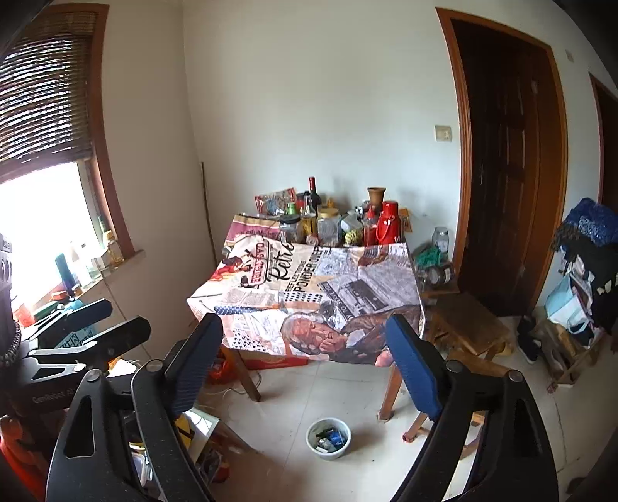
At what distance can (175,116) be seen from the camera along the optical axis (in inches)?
43.41

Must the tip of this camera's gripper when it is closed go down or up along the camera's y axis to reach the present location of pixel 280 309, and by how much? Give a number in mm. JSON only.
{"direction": "down", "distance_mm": 125}

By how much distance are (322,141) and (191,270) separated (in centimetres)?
107.0

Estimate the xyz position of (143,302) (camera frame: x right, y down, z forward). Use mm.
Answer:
(-795, 239, 989)

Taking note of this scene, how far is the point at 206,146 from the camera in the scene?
1311mm

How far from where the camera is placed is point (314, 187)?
1.11 m

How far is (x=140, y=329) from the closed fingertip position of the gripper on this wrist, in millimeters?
115

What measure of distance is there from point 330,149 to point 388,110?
37.5 centimetres

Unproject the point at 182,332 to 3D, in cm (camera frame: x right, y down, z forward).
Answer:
(-72.0, 46.3, 125.2)

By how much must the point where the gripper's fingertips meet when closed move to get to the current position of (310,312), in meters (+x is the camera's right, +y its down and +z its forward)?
(0.024, 0.127, 0.538)

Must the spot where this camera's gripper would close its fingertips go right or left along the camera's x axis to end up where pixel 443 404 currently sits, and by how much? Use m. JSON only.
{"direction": "right", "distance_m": 0.049}

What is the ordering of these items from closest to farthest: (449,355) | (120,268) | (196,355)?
(196,355), (449,355), (120,268)

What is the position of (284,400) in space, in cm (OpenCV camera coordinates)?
(-9.5, 78.5, 111.8)

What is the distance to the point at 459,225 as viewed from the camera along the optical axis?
1.12m

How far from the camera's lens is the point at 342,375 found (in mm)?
1226

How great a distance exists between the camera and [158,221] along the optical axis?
1095mm

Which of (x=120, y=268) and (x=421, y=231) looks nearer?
(x=120, y=268)

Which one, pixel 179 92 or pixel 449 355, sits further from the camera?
pixel 179 92

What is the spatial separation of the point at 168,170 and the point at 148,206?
0.846ft

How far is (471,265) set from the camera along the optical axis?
1973mm

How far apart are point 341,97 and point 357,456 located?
1.73 meters

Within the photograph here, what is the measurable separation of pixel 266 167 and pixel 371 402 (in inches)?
55.56

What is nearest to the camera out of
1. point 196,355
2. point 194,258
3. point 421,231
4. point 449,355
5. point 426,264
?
point 196,355

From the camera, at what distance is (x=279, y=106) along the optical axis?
3.626 ft

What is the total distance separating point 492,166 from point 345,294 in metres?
1.90

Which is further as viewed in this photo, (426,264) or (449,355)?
(426,264)

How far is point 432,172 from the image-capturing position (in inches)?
41.48
